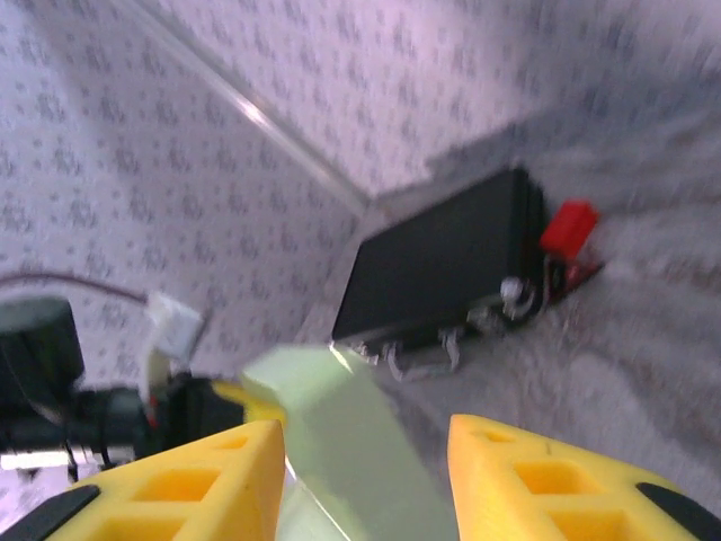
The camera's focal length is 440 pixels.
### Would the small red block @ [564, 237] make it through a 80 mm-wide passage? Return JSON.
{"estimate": true}

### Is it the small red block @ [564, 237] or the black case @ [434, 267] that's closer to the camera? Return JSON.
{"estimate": "small red block"}

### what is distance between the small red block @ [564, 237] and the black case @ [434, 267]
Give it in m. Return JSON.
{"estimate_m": 0.150}

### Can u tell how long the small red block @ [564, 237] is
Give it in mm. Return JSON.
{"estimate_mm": 65}

